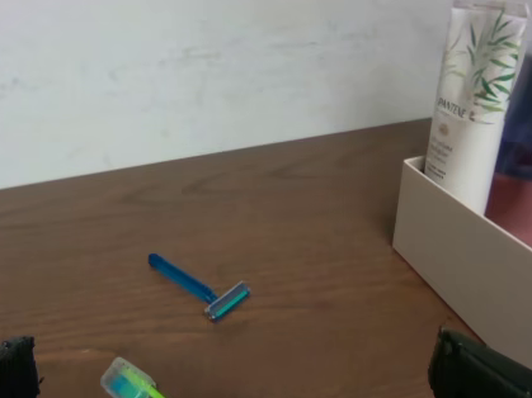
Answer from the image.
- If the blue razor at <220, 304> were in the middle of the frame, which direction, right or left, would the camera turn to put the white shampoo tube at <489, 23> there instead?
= right
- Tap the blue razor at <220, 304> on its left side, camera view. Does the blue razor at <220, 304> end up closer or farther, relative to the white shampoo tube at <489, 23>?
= closer
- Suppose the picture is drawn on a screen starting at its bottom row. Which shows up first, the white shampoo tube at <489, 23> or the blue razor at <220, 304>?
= the blue razor
